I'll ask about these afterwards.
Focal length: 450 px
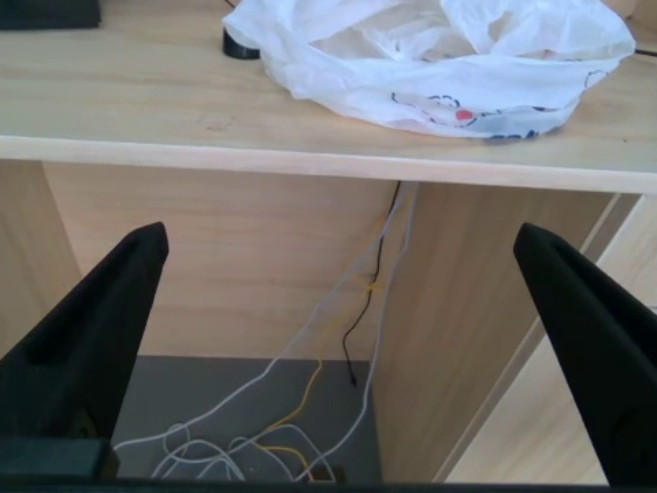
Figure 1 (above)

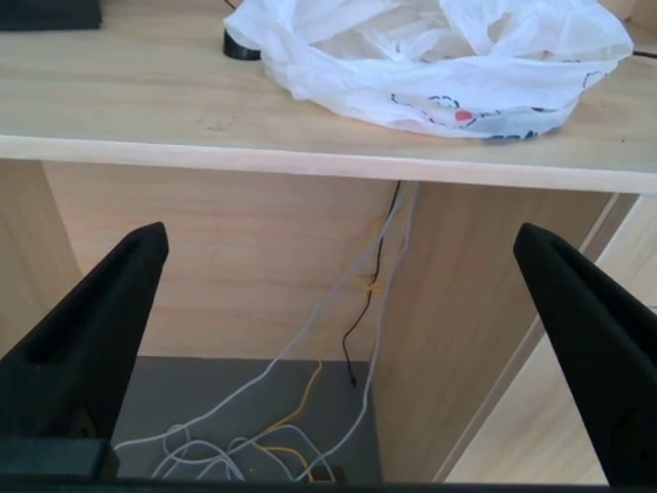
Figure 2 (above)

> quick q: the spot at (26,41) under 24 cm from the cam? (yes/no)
no
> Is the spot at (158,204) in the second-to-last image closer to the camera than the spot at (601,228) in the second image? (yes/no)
no
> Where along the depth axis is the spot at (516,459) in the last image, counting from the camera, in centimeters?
67.2 cm
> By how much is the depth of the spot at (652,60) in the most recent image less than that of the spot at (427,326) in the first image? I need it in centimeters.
24.0 cm
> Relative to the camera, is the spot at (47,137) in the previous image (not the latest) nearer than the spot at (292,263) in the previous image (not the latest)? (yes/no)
yes
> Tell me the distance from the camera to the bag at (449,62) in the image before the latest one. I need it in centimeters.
34.9 cm
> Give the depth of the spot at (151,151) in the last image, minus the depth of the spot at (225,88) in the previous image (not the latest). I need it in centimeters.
-7.5 cm
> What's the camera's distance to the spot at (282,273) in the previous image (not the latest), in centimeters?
103.4 cm
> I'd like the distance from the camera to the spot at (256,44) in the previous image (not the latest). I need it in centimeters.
35.2 cm
